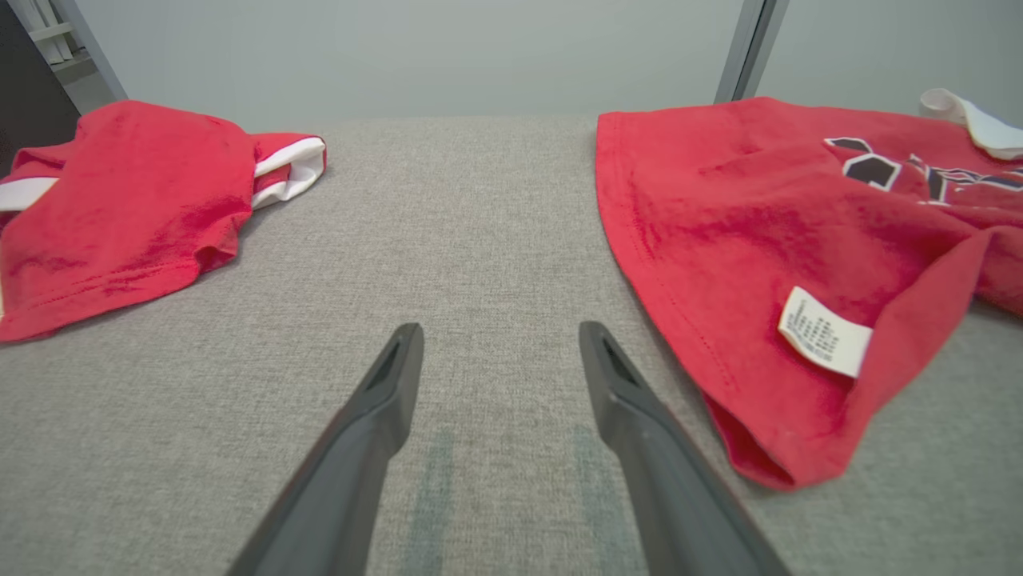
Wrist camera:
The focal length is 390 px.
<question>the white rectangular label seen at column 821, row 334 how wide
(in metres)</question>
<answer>Something like 0.032 metres.</answer>
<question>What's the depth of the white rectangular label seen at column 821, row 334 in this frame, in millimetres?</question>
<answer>It's roughly 142 millimetres from the lens.</answer>
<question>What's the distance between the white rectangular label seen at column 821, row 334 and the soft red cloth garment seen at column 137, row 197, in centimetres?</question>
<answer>It's about 32.6 centimetres.</answer>
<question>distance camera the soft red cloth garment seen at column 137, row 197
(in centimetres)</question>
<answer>Roughly 19.9 centimetres from the viewpoint.</answer>
